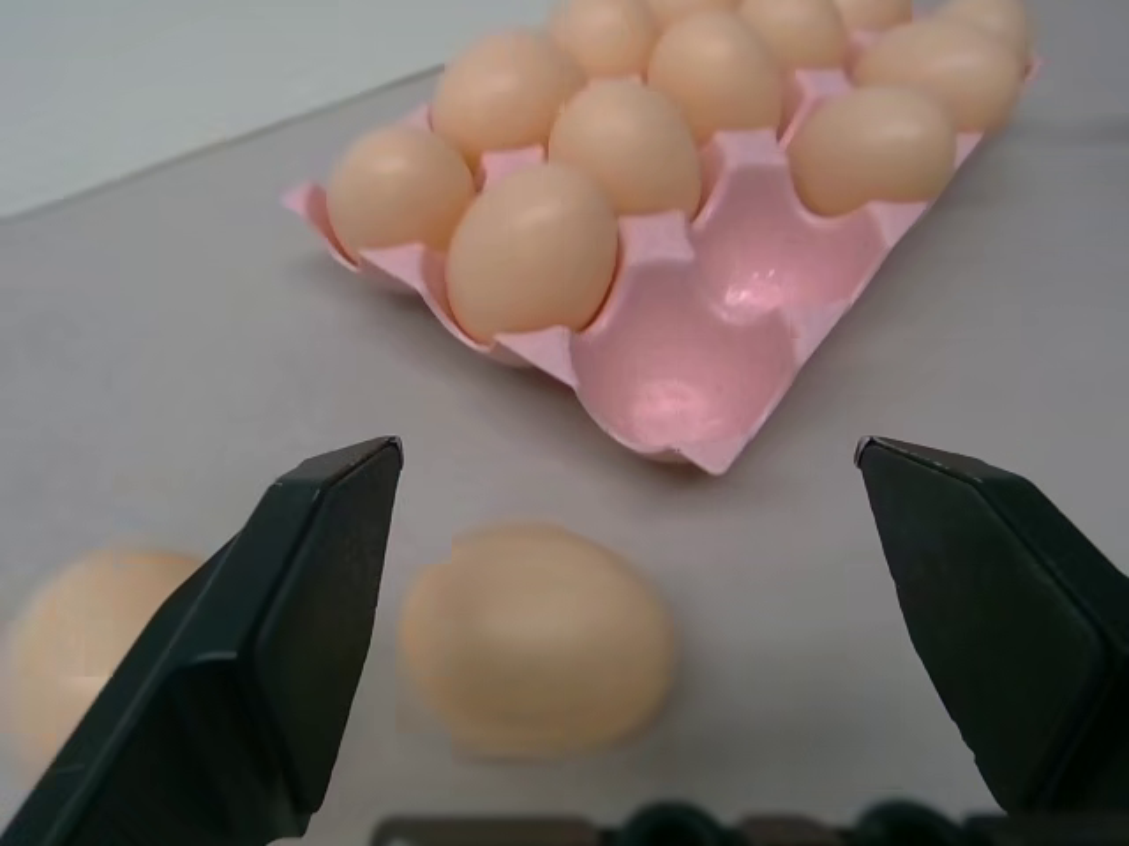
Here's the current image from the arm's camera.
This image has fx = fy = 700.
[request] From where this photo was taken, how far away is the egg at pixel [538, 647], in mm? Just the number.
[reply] 110
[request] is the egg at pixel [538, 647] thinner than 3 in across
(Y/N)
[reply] Y
